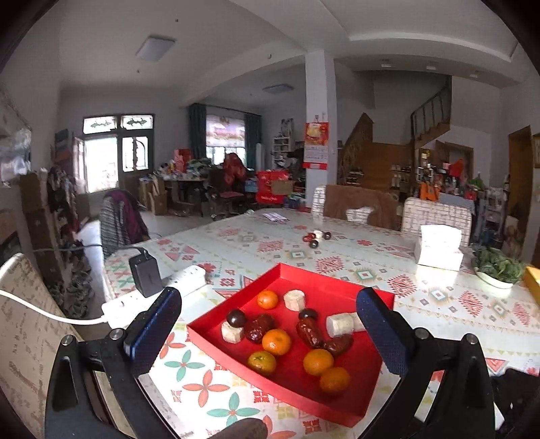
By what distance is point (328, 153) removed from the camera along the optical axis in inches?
101.86

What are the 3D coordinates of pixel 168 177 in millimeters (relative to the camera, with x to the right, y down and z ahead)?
(-2174, -1077, 4022)

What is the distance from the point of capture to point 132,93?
11.424 ft

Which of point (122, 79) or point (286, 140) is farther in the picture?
point (286, 140)

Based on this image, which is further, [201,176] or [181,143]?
[181,143]

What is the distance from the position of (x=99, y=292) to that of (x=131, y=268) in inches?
70.60

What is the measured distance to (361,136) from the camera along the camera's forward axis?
395.0 centimetres

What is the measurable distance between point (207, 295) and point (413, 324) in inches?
14.69

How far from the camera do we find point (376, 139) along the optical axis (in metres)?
4.283

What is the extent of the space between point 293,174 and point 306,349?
2.980 metres

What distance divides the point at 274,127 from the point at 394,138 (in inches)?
159.31

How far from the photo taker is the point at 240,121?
6.260 meters

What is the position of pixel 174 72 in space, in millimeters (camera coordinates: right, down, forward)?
(-2088, -3417, 3275)

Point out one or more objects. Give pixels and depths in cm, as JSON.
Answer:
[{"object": "wall calendar", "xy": [316, 149], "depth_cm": 265.2}, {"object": "pillar", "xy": [321, 101], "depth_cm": 241.3}, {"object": "shallow red square tray", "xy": [341, 294], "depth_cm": 35.0}]

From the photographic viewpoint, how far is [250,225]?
79.9cm

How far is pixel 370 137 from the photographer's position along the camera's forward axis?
14.138 feet

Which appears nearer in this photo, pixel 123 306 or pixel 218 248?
pixel 123 306

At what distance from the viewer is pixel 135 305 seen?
0.896 ft
